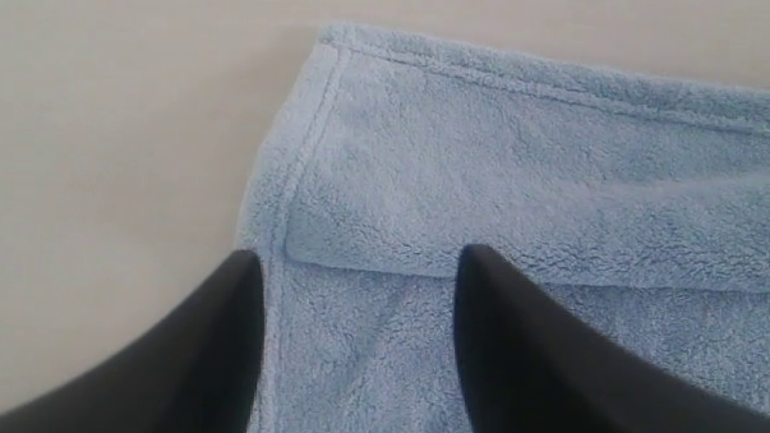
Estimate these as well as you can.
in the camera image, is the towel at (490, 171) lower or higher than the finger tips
higher

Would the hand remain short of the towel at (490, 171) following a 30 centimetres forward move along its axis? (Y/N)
N

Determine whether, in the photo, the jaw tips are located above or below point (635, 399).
above

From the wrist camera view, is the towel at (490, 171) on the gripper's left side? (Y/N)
N

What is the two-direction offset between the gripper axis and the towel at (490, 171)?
right by 6.1 centimetres / down by 4.1 centimetres

